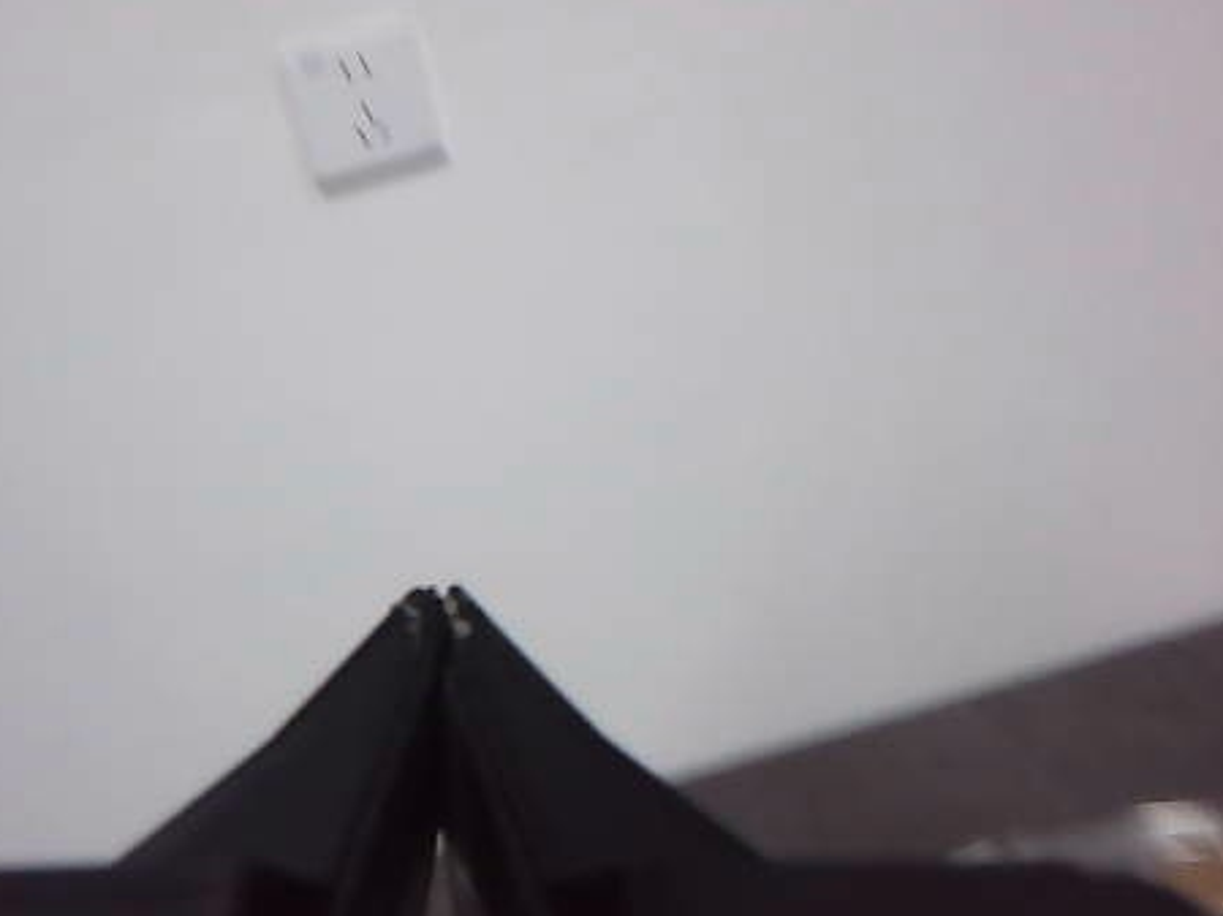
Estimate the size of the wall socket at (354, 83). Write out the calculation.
Real size ≈ 10.2 cm
Opposite edges: (339, 30), (382, 178)
Apparent size = √((382 − 339)² + (178 − 30)²) = 154 px
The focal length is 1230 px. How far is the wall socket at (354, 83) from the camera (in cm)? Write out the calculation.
Depth = focal length × real size / apparent size = 1230 × 10.2 / 154 = 81.5 cm
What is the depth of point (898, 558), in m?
0.897
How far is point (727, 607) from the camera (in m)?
0.892
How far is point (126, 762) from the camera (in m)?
0.862
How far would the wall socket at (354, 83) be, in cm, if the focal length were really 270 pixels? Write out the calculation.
Depth = focal length × real size / apparent size = 270 × 10.2 / 154 = 17.9 cm
